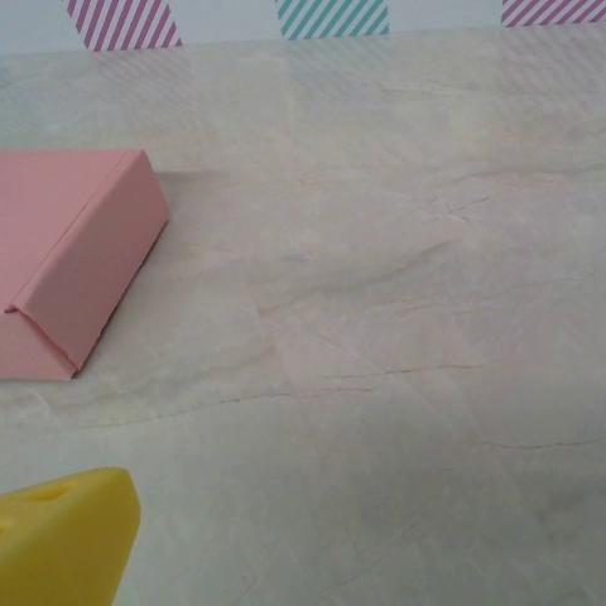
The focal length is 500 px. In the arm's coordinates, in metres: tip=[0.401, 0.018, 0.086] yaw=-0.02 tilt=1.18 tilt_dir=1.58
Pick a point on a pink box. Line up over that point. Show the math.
Pink box: at (71, 221)
Going straight down, the gripper lands at: (402, 584)
Error right in the image ≈ -0.131 m
Error up in the image ≈ 0.127 m
Image right, in the arm's axes = (cos(yaw), sin(yaw)) = (cos(-0.02), sin(-0.02)) = (1.000, -0.020)
Image up, in the arm's axes = (-sin(yaw), cos(yaw)) = (0.020, 1.000)
Move = error right × image right + error up × image up = -0.131 × (1.000, -0.020) + 0.127 × (0.020, 1.000) = (-0.128, 0.130) m
Target = tip + move = (0.401, 0.018) + (-0.128, 0.130) = (0.273, 0.148) m
Distance to move = √((-0.128)² + 0.130²) = 0.182 m
Already lined up (within 0.02 m)? 0.182 ≥ 0.02, so no
